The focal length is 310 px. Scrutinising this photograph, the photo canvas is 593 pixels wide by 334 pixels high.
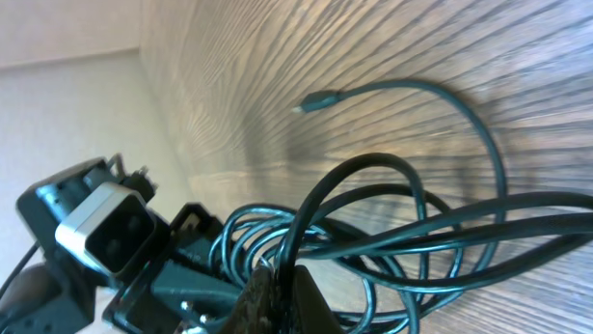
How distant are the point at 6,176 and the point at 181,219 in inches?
30.01

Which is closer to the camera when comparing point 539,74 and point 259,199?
point 539,74

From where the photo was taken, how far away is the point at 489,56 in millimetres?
128

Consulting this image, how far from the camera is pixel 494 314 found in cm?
17.1

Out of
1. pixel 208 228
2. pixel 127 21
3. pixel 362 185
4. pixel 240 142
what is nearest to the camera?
pixel 362 185

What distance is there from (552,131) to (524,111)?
0.49 inches

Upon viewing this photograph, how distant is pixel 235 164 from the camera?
0.46m

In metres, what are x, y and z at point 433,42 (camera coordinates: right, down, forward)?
(0.063, -0.057, 0.145)

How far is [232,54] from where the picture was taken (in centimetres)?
33.5

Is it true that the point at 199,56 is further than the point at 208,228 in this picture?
Yes

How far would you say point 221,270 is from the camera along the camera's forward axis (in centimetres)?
20.2

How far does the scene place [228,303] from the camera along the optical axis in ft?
0.67

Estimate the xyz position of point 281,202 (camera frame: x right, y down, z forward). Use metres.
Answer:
(-0.018, 0.041, 0.366)

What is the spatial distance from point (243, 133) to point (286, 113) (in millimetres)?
123

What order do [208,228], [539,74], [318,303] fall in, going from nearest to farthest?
[318,303] < [539,74] < [208,228]

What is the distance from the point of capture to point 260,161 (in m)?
0.38

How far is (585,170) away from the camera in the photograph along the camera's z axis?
0.12 metres

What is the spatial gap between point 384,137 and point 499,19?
85 mm

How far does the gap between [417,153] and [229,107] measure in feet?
0.92

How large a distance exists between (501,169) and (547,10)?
63mm

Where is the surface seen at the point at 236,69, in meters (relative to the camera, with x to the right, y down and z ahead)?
(-0.066, -0.107, 0.341)

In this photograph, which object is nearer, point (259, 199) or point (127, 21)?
point (259, 199)

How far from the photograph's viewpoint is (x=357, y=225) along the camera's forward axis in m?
0.25
